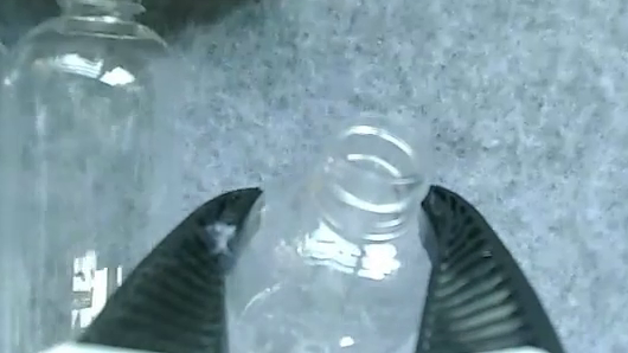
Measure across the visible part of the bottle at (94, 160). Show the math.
Real span ≈ 4.2 cm
Opposite edges: (7, 160), (159, 160)
Span in the image = 159 − 7 = 152 px
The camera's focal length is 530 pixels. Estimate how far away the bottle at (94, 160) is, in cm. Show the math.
Depth = focal length × real span / span in the image = 530 × 4.2 / 152 = 14.6 cm
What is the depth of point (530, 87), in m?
0.164
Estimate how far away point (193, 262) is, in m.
0.094
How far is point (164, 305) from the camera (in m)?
0.084
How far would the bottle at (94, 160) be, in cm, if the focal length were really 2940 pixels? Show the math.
Depth = focal length × real span / span in the image = 2940 × 4.2 / 152 = 81.2 cm
